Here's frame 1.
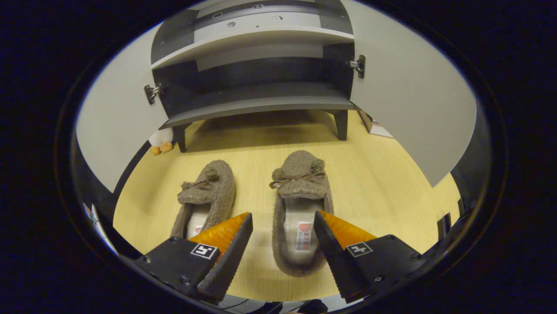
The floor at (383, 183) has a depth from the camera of 24.1 centimetres.
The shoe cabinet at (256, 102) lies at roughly 26.6 centimetres from the camera.
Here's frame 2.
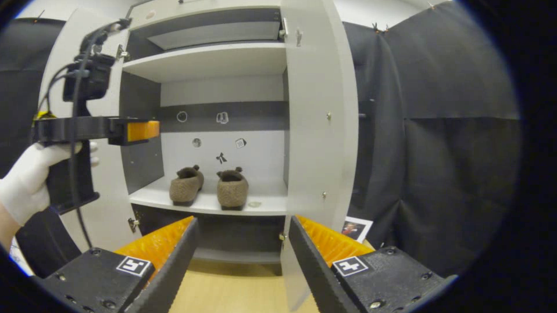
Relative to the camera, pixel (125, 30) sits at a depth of 26.9 centimetres.
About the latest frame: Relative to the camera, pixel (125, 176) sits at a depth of 40.2 centimetres.
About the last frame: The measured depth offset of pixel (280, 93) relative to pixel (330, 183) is 46.4 centimetres.
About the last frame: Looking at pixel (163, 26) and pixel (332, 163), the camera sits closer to pixel (332, 163).
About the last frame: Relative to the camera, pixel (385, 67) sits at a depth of 91.2 centimetres.
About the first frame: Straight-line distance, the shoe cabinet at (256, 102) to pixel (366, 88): 22.5 centimetres.
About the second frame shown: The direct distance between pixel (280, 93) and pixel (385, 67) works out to 83.4 centimetres.
